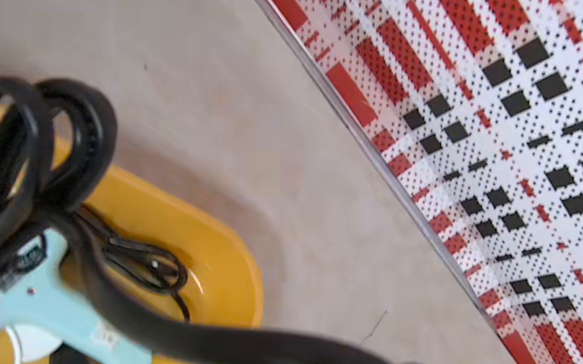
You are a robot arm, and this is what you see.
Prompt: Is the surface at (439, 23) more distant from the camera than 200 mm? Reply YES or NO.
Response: YES

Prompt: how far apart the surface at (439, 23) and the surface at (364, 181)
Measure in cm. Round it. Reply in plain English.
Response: Straight-line distance, the surface at (439, 23) to the surface at (364, 181): 15 cm.

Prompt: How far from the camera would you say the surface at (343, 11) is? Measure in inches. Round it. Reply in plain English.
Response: Seen from the camera, the surface at (343, 11) lies at a depth of 19 in.

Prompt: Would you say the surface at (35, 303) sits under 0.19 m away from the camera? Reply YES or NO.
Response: NO

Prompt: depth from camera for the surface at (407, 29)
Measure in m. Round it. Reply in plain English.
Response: The surface at (407, 29) is at a depth of 0.44 m.

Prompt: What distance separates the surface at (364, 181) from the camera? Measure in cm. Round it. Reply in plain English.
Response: The surface at (364, 181) lies at roughly 48 cm from the camera.

